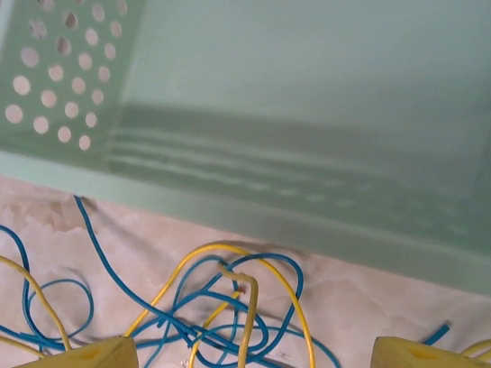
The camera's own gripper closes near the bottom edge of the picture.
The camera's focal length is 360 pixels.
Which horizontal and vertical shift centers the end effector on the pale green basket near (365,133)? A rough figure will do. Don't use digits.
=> six centimetres to the right and three centimetres up
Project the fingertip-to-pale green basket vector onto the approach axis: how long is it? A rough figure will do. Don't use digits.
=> twelve centimetres
